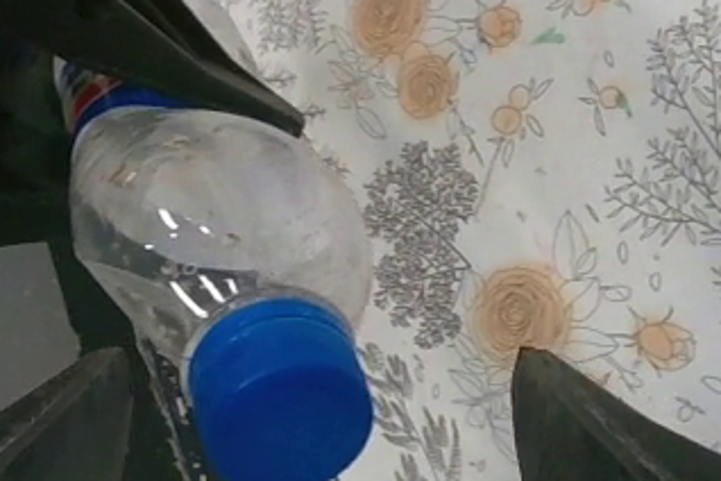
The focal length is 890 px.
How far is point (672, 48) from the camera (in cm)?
31.3
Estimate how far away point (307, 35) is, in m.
0.420
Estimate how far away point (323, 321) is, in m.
0.159
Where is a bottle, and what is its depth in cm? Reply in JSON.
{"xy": [221, 232], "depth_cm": 17.2}
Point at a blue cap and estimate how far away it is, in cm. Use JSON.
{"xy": [275, 377], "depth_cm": 14.5}
